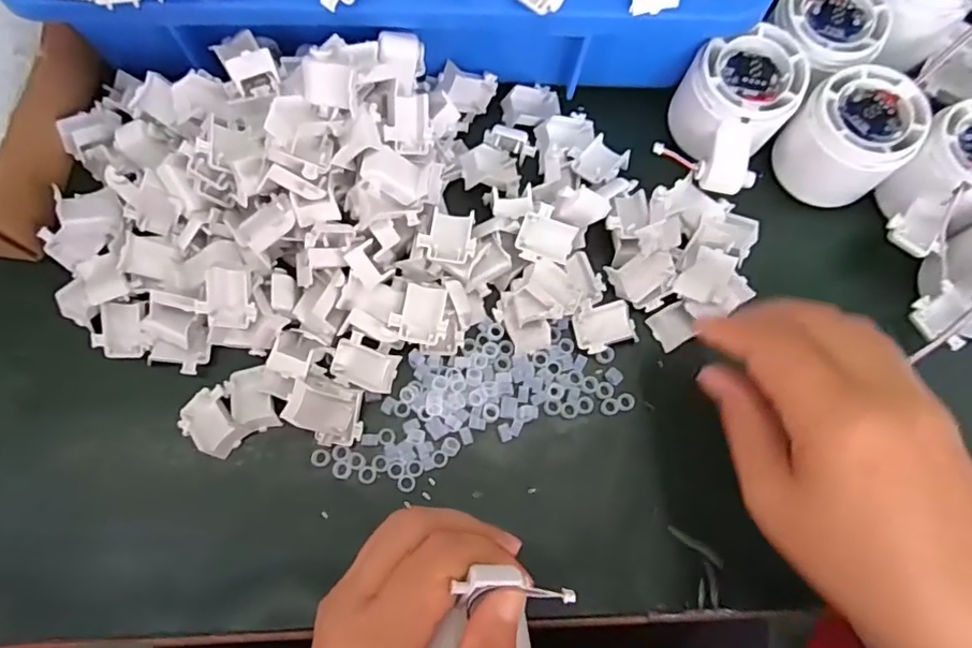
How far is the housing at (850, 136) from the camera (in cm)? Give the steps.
Edges: (789, 195), (908, 77)
Actual span ≈ 9.1 cm
Span in the image = √((908 − 789)² + (195 − 77)²) = 168 px
Focal length ≈ 600 px
Depth = focal length × actual span / span in the image = 600 × 9.1 / 168 = 32.5 cm
